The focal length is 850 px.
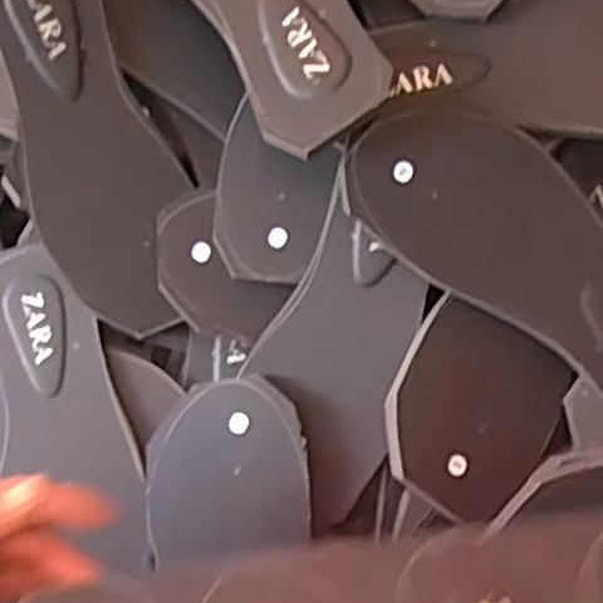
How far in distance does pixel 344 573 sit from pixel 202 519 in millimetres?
145

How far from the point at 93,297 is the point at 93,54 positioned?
151mm

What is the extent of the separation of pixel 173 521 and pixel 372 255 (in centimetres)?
19.6

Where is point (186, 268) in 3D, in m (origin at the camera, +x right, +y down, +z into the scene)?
(-0.072, -0.021, 0.530)

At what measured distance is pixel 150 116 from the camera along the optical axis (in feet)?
1.775

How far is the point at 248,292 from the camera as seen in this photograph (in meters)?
0.541

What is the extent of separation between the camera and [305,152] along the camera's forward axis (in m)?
0.471

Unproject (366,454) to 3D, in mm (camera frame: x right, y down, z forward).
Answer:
(38, 91, 510)

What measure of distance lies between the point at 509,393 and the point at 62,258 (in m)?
0.285

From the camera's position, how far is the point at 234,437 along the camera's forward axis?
50.0cm

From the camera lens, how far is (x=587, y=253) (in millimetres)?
510

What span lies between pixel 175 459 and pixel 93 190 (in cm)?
17.5

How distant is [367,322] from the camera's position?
1.681 feet

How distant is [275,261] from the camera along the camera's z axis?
52.3 centimetres

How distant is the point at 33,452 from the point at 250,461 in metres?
0.141

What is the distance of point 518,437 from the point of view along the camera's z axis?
0.512m

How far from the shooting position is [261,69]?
1.604 ft

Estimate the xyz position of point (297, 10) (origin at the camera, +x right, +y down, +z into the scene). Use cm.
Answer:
(-0.3, -16.5, 48.9)
